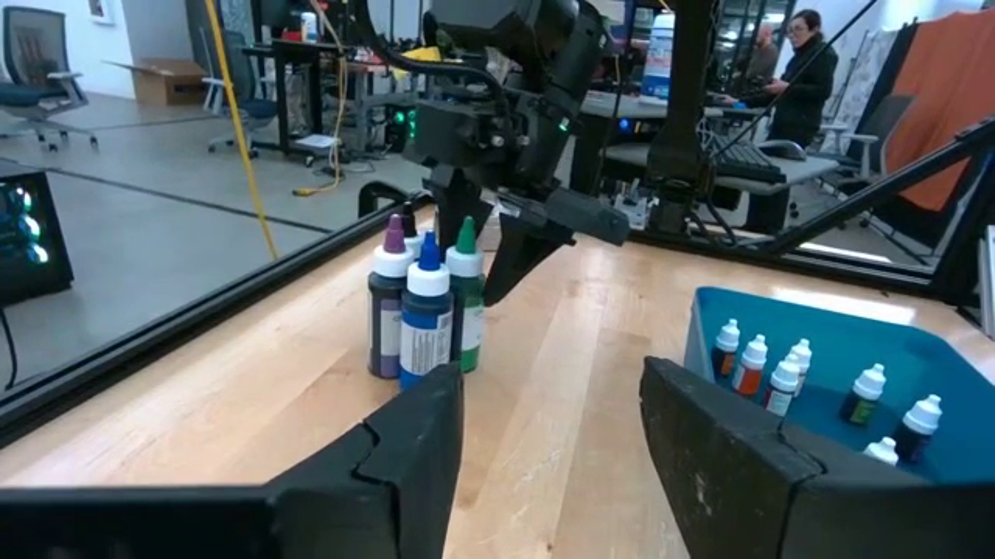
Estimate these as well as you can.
To center the gripper on the blue bottle at <426, 302>, go left or right?

Left.

Need the left-right offset of the green-tipped bottle at <464, 258> wrt the fingertips.

Left 3.6 cm.

Would the gripper still be short of the green-tipped bottle at <464, 258> after advancing 45 cm in the direction it points?

No.

